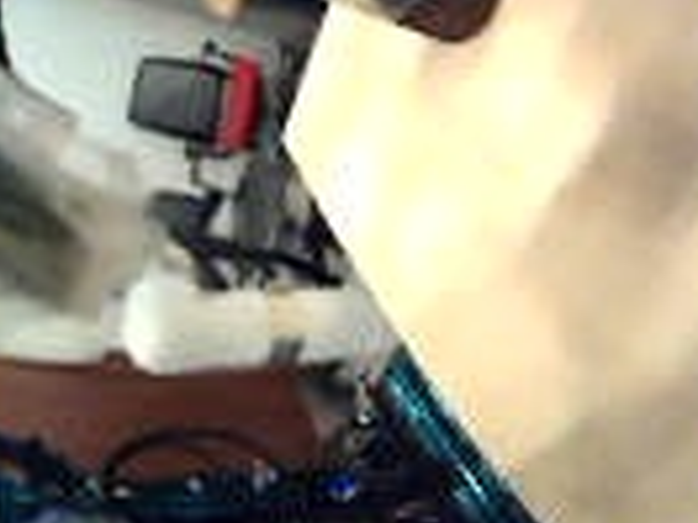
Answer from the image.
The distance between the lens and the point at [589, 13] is 0.24 m.
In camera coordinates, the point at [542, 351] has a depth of 0.33 m.
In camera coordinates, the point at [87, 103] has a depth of 1.84 m.
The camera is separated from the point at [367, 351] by 0.58 m.
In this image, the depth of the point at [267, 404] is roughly 1.78 m.
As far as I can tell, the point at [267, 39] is 2.41 m from the camera.
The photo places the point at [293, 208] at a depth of 2.32 m.
